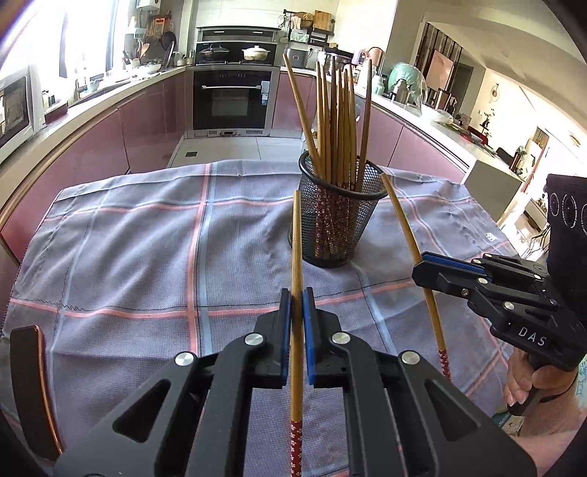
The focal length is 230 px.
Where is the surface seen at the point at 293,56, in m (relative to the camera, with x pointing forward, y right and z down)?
(1.718, -0.018, -1.792)

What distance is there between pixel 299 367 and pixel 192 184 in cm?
27.4

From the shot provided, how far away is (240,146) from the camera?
2009 mm

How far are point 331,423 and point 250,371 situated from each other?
0.401ft

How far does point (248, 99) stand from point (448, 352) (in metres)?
2.359

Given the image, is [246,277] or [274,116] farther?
[274,116]

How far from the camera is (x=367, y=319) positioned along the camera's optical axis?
0.656ft

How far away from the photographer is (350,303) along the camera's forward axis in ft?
0.690

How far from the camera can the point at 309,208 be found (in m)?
0.203

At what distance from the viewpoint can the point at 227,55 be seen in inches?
65.48

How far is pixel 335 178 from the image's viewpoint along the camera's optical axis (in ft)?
0.737

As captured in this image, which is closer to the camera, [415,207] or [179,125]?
[415,207]

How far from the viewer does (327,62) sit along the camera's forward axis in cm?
160.5

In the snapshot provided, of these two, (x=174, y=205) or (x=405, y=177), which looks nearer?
(x=174, y=205)

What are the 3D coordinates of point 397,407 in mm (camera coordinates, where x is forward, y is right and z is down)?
(53, 33, 56)

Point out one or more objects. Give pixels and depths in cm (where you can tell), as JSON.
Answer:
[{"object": "black mesh cup", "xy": [339, 220]}, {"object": "grey cloth", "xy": [147, 257], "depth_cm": 19.5}]

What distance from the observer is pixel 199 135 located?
2.044 metres

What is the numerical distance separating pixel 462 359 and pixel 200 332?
269 millimetres
